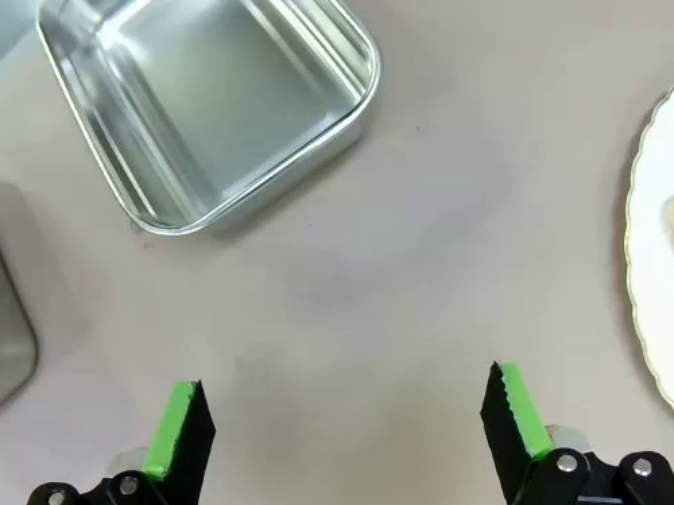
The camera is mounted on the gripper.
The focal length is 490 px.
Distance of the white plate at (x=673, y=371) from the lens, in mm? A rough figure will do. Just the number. 203
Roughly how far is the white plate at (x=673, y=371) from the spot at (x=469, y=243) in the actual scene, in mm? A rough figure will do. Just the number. 128
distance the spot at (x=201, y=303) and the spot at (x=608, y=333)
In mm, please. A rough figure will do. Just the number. 210
